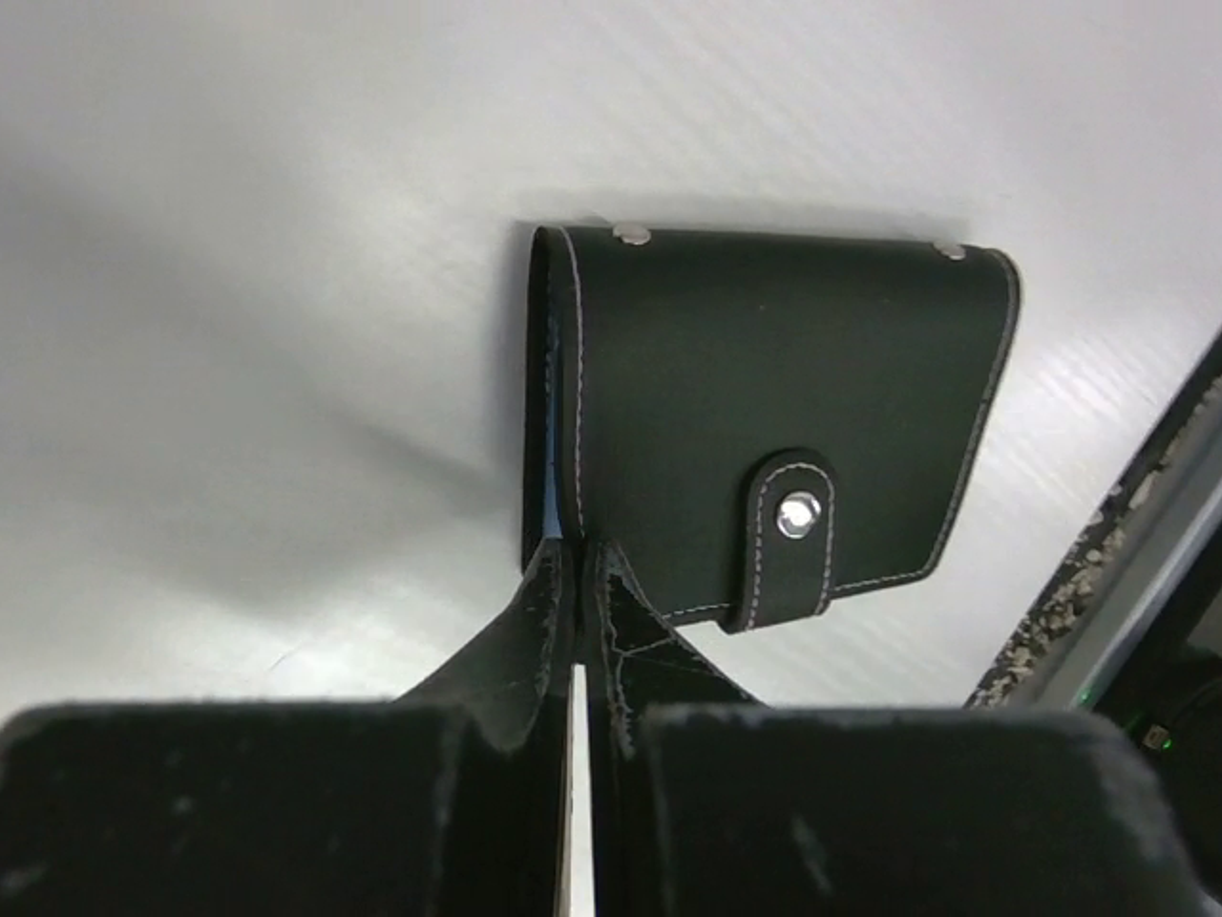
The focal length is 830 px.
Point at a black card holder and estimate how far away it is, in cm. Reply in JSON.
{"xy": [768, 367], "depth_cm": 15.4}
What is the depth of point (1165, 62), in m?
0.193
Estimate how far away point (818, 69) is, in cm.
16.2
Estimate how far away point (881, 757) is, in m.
0.033
